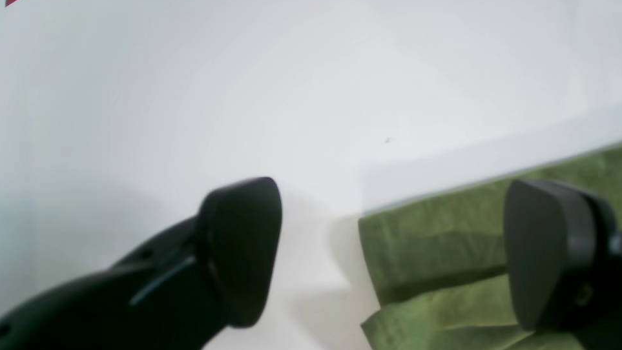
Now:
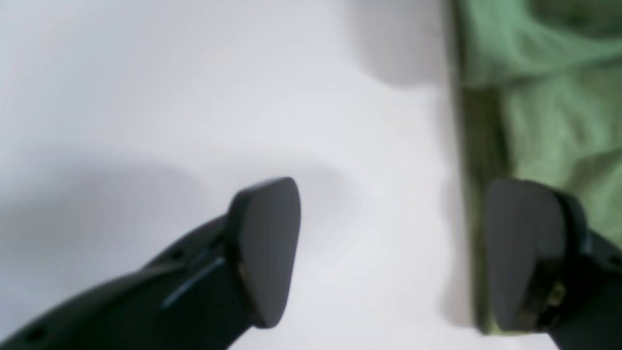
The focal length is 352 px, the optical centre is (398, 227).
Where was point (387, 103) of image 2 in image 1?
[368, 188]
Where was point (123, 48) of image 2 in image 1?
[191, 162]
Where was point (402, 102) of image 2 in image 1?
[379, 187]
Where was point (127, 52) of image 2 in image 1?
[194, 164]
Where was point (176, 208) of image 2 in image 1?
hidden
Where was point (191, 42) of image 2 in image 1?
[234, 155]
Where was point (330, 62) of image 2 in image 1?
[327, 162]
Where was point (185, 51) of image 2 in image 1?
[230, 162]
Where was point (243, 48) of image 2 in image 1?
[268, 157]
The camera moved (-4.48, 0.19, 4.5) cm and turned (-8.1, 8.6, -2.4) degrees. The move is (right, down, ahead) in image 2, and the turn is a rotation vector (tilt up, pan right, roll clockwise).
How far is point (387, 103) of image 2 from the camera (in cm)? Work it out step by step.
Match in image 1: (368, 188)
Lens distortion: small
Corrected for the turn = (368, 188) rotated by (8.1, -8.6, 2.4) degrees = (315, 132)
Disparity in x = 315 − 387 = -72 px
Pixels from centre = 315 − 398 = -83 px
Depth = (focal length × move right − pixels from centre × move ahead) / disparity = (352 × (-4.48) − (-83) × 4.5) / (-72) = (-1576.96 − (-373.5)) / (-72) = -1203.46 / (-72) = 16.7 cm
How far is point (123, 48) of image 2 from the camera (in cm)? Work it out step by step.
Match in image 1: (191, 162)
Lens distortion: small
Corrected for the turn = (191, 162) rotated by (8.1, -8.6, 2.4) degrees = (106, 87)
Disparity in y = 87 − 48 = 39 px
Pixels from centre = 87 − 227 = -140 px
Depth = (focal length × move down − pixels from centre × move ahead) / disparity = (352 × 0.19 − (-140) × 4.5) / 39 = (66.88 − (-630)) / 39 = 696.88 / 39 = 17.9 cm
